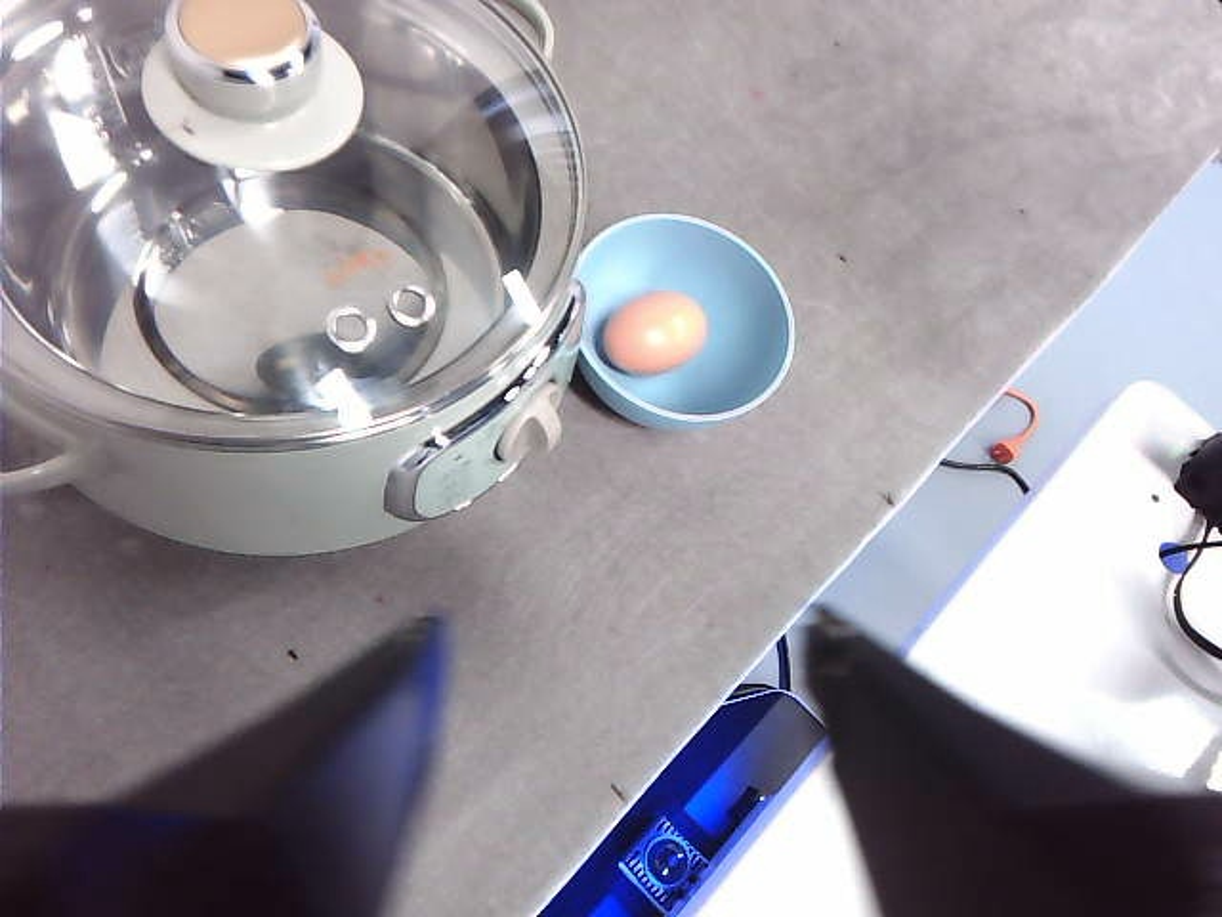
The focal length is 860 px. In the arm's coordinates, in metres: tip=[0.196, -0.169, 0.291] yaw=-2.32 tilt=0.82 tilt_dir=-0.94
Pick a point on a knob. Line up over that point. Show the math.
Knob: pixel (243, 56)
Spot straight below the gripper: (500, 791)
Gap right in the picture ≈ -0.107 m
Gap up in the picture ≈ 0.203 m
Picture right, in the arm's axes = (cos(yaw), sin(yaw)) = (cos(-2.32), sin(-2.32)) = (-0.681, -0.732)
Picture up, in the arm's axes = (-sin(yaw), cos(yaw)) = (0.732, -0.681)
Move = gap right × picture right + gap up × picture up = -0.107 × (-0.681, -0.732) + 0.203 × (0.732, -0.681) = (0.221, -0.060) m
Goal = tip + move = (0.196, -0.169) + (0.221, -0.060) = (0.417, -0.229) m
Length of the move = √(0.221² + (-0.060)²) = 0.229 m
Already lined up (within 0.02 m)? 0.229 ≥ 0.02, so no
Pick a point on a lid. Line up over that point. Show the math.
Lid: pixel (294, 228)
Spot straight below the gripper: (500, 791)
Gap right in the picture ≈ -0.118 m
Gap up in the picture ≈ 0.253 m
Picture right, in the arm's axes = (cos(yaw), sin(yaw)) = (cos(-2.32), sin(-2.32)) = (-0.681, -0.732)
Picture up, in the arm's axes = (-sin(yaw), cos(yaw)) = (0.732, -0.681)
Move = gap right × picture right + gap up × picture up = -0.118 × (-0.681, -0.732) + 0.253 × (0.732, -0.681) = (0.266, -0.086) m
Goal = tip + move = (0.196, -0.169) + (0.266, -0.086) = (0.462, -0.255) m
Length of the move = √(0.266² + (-0.086)²) = 0.280 m
Already lined up (within 0.02 m)? 0.280 ≥ 0.02, so no
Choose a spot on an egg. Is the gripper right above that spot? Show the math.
Egg: pixel (659, 329)
Spot straight below the gripper: (500, 791)
Gap right in the picture ≈ 0.065 m
Gap up in the picture ≈ 0.222 m
Picture right, in the arm's axes = (cos(yaw), sin(yaw)) = (cos(-2.32), sin(-2.32)) = (-0.681, -0.732)
Picture up, in the arm's axes = (-sin(yaw), cos(yaw)) = (0.732, -0.681)
Move = gap right × picture right + gap up × picture up = 0.065 × (-0.681, -0.732) + 0.222 × (0.732, -0.681) = (0.118, -0.199) m
Goal = tip + move = (0.196, -0.169) + (0.118, -0.199) = (0.314, -0.368) m
Length of the move = √(0.118² + (-0.199)²) = 0.231 m
Lined up (within 0.02 m)? 0.231 ≥ 0.02, so no
